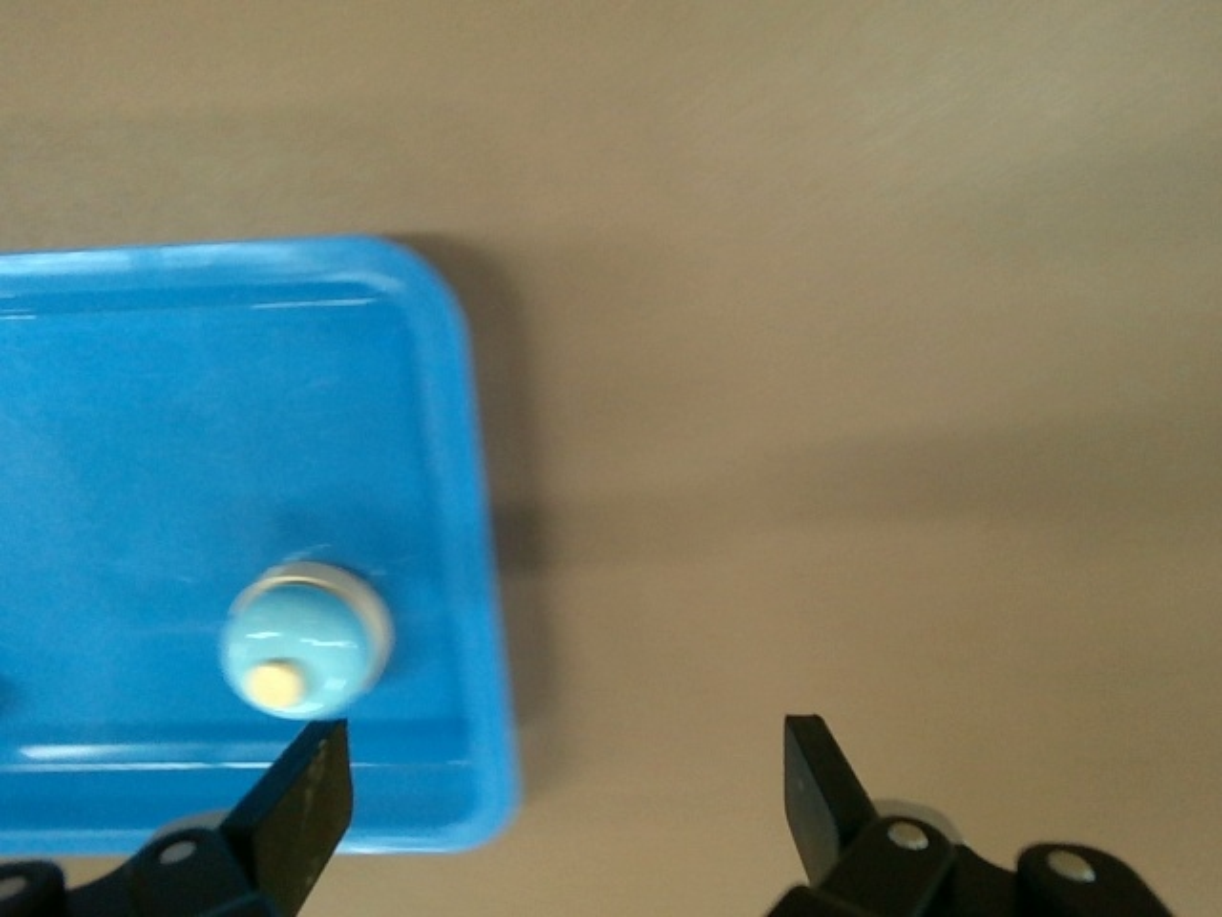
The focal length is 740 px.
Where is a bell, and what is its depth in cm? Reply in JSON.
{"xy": [308, 646], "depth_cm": 28.6}
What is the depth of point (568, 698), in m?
0.33
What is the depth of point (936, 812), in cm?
34.7
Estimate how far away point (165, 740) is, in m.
0.35
